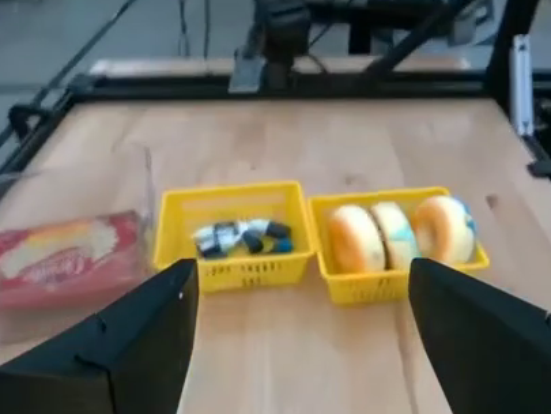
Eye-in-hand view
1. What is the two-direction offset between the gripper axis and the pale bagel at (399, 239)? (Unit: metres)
Move 0.12 m to the right and 0.13 m down.
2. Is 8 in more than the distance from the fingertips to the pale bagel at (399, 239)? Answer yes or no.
no
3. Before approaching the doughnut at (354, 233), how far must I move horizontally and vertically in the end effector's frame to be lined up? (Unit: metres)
The alignment correction needed for the doughnut at (354, 233) in the end effector's frame is 0.08 m to the right and 0.12 m down.
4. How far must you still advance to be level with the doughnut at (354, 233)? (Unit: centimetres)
Something like 28 cm.
